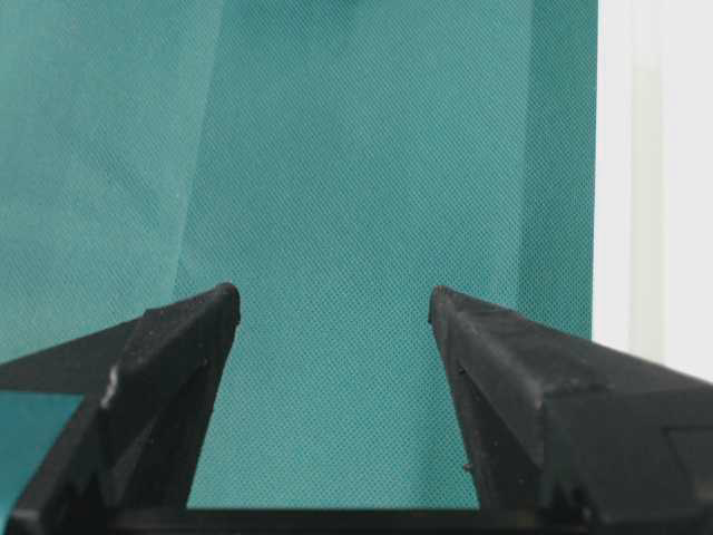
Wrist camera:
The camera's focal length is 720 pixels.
Along the camera's viewing axis, the point at (265,204) is 26 centimetres out.
Along the camera's viewing axis, the point at (671,441) is 8 centimetres out.
Along the camera's viewing axis, the point at (569,287) is 26 centimetres out.
Along the camera's viewing axis, the point at (389,249) is 26 centimetres out.
